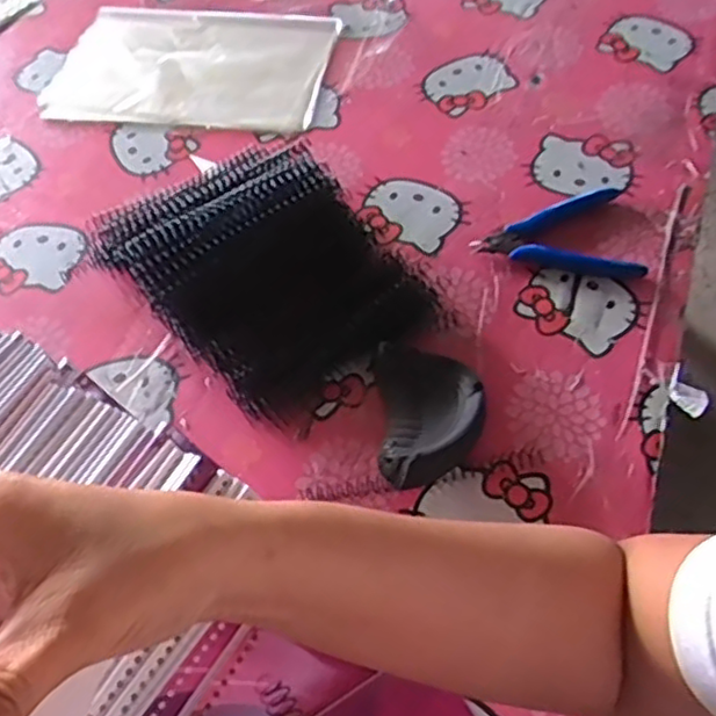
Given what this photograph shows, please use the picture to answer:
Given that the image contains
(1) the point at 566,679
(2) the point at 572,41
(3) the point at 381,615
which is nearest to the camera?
(3) the point at 381,615

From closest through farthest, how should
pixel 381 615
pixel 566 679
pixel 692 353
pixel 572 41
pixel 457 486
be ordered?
pixel 381 615, pixel 566 679, pixel 457 486, pixel 572 41, pixel 692 353

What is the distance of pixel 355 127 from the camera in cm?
65.9

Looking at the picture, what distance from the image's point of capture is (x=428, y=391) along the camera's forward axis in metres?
0.496

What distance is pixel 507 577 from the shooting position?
12.14 inches

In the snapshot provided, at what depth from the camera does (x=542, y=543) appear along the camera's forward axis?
0.331 meters

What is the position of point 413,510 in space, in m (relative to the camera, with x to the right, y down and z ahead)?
(0.035, 0.094, 0.463)

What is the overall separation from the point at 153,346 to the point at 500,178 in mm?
308

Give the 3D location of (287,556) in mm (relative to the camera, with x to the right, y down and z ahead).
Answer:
(-23, 65, 246)

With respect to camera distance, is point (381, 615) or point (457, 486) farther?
point (457, 486)

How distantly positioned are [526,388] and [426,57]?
371 millimetres

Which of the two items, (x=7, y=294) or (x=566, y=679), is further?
(x=7, y=294)

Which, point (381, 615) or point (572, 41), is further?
point (572, 41)

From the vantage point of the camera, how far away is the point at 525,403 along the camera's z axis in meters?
0.500

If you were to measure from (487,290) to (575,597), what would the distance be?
27.9cm

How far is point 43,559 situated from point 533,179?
20.04 inches

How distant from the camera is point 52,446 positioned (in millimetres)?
434

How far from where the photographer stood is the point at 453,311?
543mm

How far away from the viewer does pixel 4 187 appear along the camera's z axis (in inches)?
25.64

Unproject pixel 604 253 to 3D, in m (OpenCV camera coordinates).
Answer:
(0.184, -0.078, 0.562)

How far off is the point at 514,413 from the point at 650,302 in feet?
0.446

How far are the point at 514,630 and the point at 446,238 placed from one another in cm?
34.4

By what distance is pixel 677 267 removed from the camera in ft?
1.814
